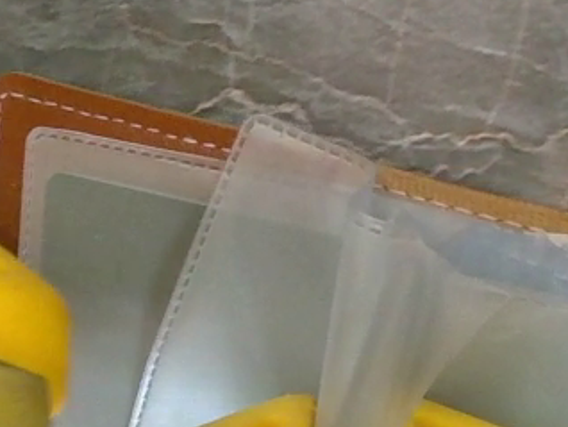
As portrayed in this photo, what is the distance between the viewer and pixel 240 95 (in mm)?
98

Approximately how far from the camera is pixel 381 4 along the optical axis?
3.42 inches

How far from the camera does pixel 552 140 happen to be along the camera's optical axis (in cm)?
8.1

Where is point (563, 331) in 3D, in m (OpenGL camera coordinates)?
(0.031, -0.013, -0.076)

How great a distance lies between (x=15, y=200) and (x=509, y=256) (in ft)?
0.252

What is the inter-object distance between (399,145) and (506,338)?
28 mm

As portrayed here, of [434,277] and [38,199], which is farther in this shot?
[38,199]

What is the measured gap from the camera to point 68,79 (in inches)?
4.39

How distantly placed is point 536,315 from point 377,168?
0.028 meters

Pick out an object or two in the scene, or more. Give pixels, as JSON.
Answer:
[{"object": "clear sleeve", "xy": [375, 333]}]

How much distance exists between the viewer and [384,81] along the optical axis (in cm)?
8.9

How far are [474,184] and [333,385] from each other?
30 millimetres

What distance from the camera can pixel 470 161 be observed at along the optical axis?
0.086 meters

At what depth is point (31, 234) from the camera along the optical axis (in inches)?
4.47

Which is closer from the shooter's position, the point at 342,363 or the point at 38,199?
the point at 342,363

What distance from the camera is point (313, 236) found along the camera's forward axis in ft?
0.293

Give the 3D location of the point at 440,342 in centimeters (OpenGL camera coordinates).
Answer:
(1.8, -1.5, -8.2)
